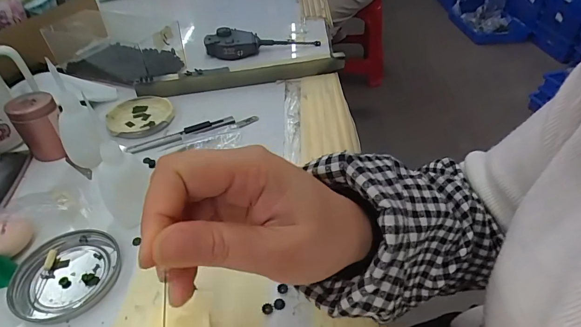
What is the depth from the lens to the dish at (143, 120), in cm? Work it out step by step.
Edge pixels: (106, 126), (173, 107)
Physical size across the view ≈ 8.9 cm
Apparent size = √((173 - 106)² + (126 - 107)²) = 70 px
Focal length ≈ 360 px
Depth = focal length · physical size / apparent size = 360 · 8.9 / 70 = 45.8 cm
